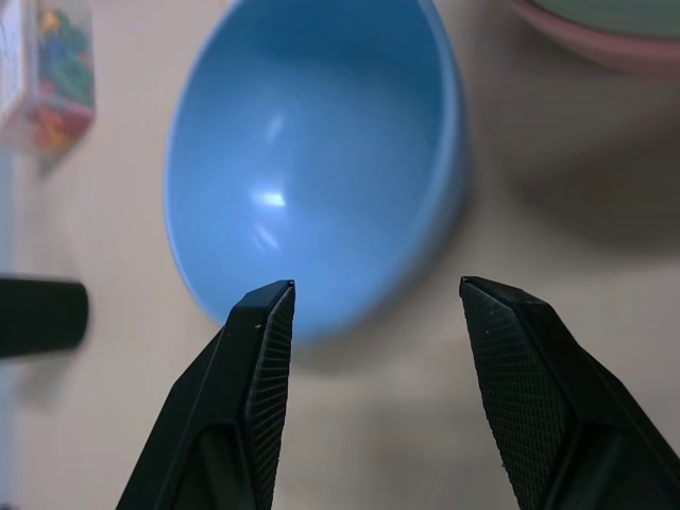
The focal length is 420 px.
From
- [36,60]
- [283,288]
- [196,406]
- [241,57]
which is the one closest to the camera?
[196,406]

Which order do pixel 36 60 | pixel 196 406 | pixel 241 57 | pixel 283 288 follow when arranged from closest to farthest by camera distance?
pixel 196 406 → pixel 283 288 → pixel 241 57 → pixel 36 60

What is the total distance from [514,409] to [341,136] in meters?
0.154

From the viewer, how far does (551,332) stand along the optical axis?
0.071m

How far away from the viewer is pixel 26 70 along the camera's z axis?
0.369 meters

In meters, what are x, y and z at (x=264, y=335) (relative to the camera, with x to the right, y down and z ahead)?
(-0.013, 0.013, 0.071)

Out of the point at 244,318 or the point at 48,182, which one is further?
the point at 48,182

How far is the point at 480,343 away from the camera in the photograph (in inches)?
3.62

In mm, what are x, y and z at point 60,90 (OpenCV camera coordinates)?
(-260, -155, 384)

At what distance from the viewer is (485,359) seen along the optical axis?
0.090m

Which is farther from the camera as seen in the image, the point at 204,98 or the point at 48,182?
the point at 48,182

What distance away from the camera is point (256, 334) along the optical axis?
0.071m

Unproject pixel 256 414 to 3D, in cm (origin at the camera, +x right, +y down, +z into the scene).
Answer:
(-1.3, 2.4, 6.4)

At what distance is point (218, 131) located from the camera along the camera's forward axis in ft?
0.697

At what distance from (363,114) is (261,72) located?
0.057 metres

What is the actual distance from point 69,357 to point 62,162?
0.686 ft

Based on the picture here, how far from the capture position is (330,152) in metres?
0.203

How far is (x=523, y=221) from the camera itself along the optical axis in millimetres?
150

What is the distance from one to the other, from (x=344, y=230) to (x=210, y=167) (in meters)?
0.077

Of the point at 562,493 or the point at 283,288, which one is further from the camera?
the point at 283,288

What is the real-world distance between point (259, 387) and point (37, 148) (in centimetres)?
52.5

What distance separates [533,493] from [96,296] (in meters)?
0.404

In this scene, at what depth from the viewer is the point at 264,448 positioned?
0.068 m
